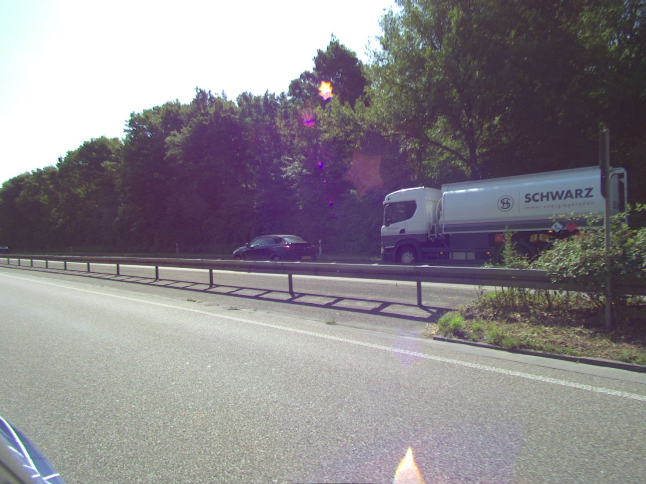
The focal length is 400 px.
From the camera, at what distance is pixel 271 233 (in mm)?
34390

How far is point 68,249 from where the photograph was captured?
74360 millimetres

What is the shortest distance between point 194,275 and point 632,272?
15.1m

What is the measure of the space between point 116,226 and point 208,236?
22.1 m

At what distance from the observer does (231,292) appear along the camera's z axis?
39.9ft

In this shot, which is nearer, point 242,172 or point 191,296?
point 191,296

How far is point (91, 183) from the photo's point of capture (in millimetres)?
73209

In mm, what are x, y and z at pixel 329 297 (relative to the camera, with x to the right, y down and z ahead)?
(161, 1355, 10073)

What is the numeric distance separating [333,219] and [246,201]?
29.0 ft

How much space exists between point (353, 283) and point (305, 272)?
6.58 feet

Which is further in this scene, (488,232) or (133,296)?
(488,232)

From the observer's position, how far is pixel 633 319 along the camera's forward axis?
564 centimetres

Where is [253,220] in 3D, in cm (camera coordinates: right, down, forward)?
(-627, -185, 3679)

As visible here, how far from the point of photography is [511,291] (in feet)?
22.6

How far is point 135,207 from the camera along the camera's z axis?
50338 mm

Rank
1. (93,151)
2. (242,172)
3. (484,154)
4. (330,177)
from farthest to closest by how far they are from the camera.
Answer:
(93,151) → (242,172) → (330,177) → (484,154)

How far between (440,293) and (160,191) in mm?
48926

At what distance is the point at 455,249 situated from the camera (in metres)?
14.4

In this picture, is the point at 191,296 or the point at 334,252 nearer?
the point at 191,296

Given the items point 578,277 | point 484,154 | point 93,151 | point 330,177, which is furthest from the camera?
point 93,151

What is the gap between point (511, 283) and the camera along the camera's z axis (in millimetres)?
6618

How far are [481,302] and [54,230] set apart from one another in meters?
85.3

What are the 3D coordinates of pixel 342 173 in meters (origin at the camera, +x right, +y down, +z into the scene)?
(1.59, -5.20, 31.32)
